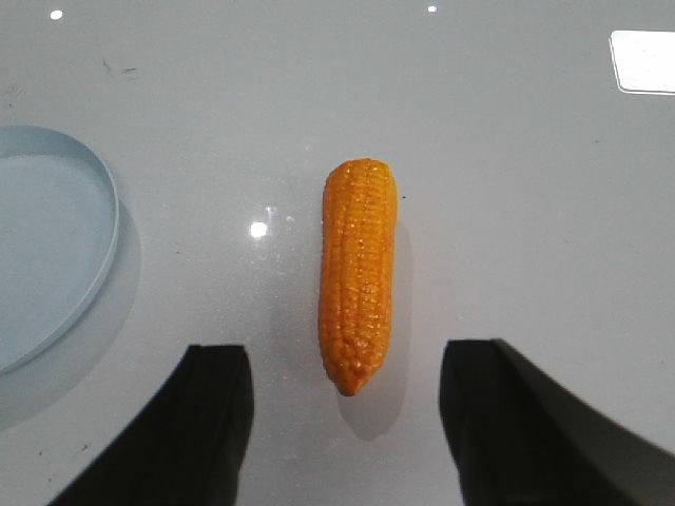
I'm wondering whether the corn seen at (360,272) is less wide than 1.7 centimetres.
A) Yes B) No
B
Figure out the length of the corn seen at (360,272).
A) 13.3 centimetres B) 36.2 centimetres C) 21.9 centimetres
A
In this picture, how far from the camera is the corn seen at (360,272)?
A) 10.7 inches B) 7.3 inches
A
